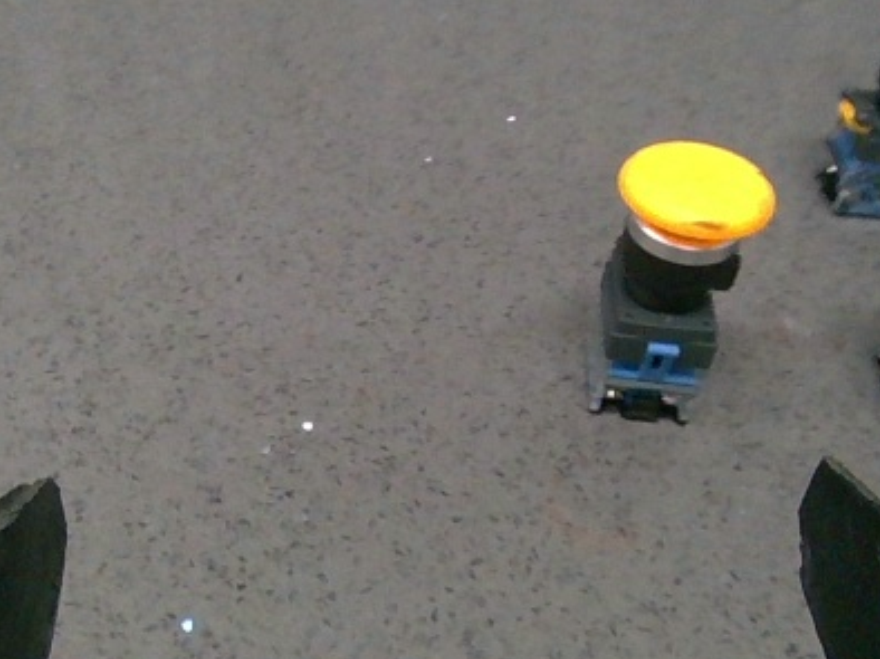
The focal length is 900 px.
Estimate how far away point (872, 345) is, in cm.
28.5
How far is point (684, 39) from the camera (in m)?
0.451
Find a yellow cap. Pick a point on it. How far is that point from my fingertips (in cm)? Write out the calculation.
Where the fingertips would meet: pixel (414, 500), depth ≈ 10.2 cm
Yellow cap: pixel (697, 193), depth ≈ 22.3 cm
Forward = object depth - fingertip depth = 22.3 - 10.2 = 12.1 cm
Right of the fingertips ≈ 8.2 cm
Down from the fingertips ≈ -5.1 cm
Straight-line distance = √(forward² + right² + down²) = √(12.1² + 8.2² + (-5.1)²) = 15.5 cm
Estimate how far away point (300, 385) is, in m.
0.275
